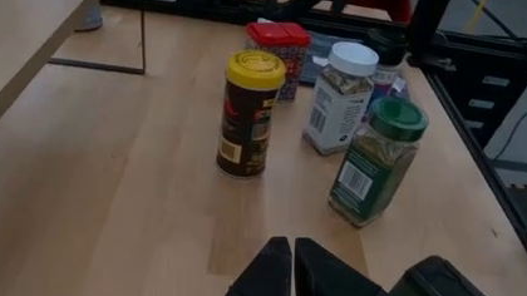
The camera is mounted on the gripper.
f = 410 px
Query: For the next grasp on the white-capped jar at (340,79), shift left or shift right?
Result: Right, that's it.
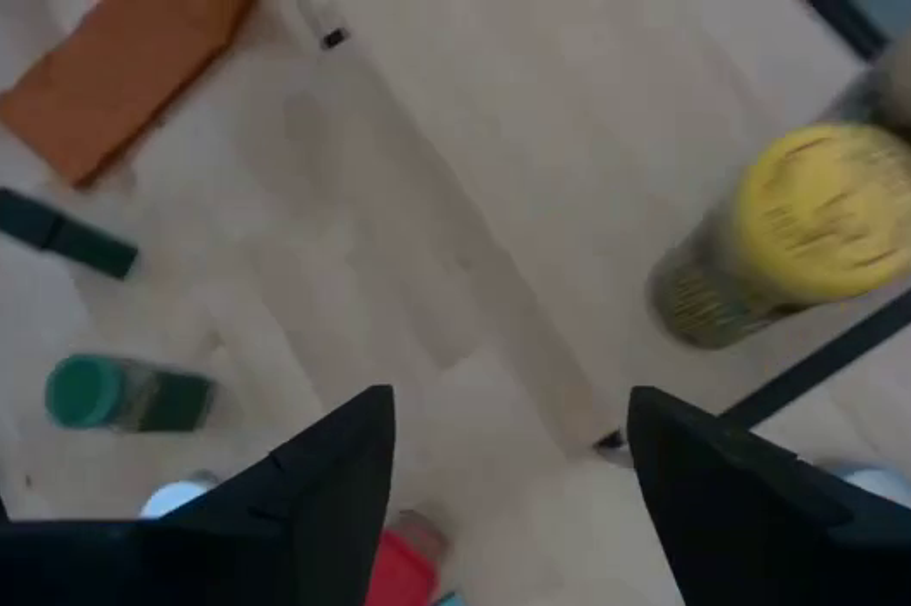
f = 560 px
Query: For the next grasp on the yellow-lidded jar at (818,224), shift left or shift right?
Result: Right, that's it.
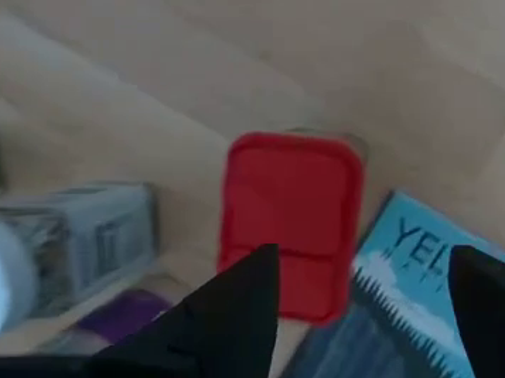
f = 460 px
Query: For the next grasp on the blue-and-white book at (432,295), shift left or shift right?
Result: Right, that's it.
